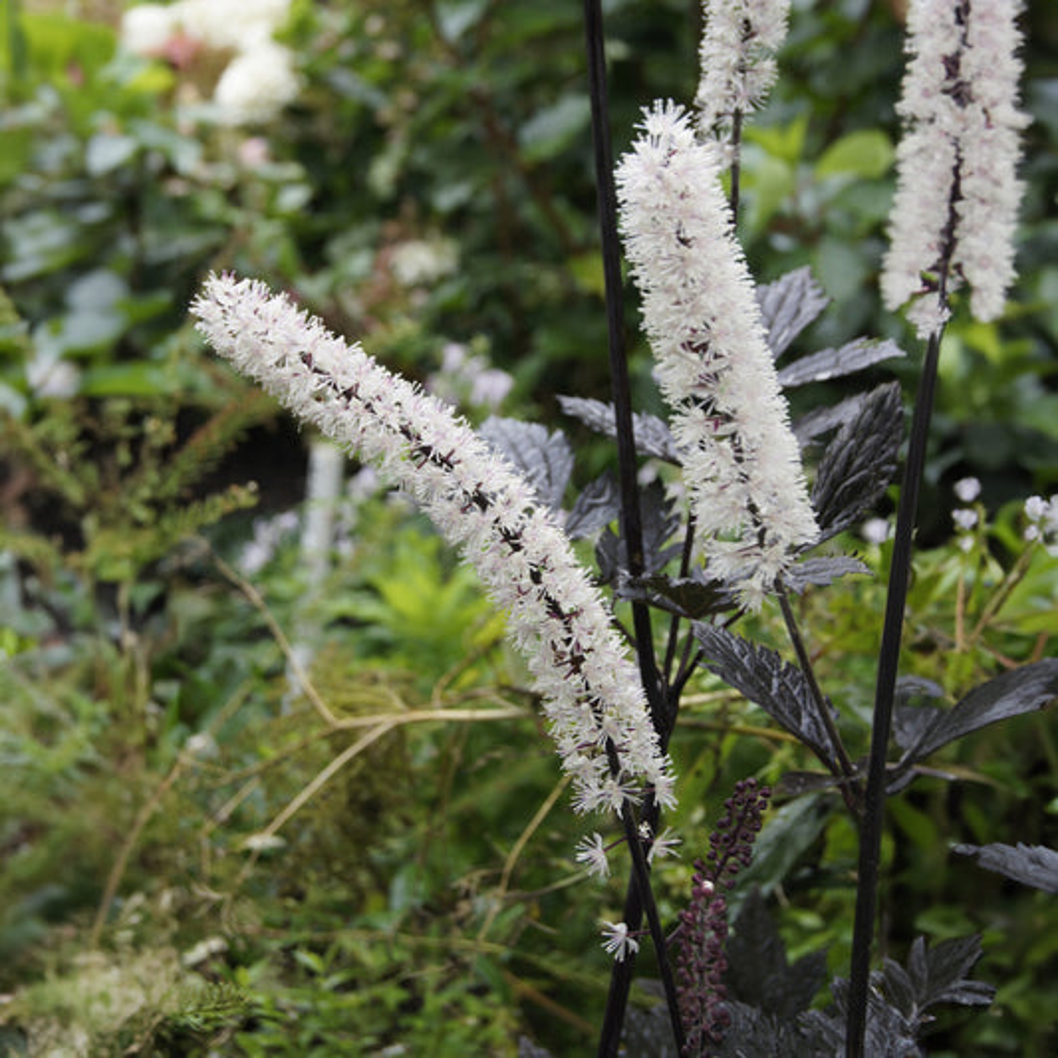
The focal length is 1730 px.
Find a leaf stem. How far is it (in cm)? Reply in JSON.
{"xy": [820, 703], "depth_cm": 43.8}
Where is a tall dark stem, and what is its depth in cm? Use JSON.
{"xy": [888, 703], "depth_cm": 42.3}
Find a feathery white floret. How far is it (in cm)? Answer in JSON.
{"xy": [467, 523], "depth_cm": 39.5}
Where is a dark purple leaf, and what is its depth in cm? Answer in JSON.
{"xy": [858, 461], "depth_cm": 44.9}
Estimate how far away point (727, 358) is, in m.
0.39
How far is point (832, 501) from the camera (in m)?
0.45
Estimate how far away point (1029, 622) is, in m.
0.64
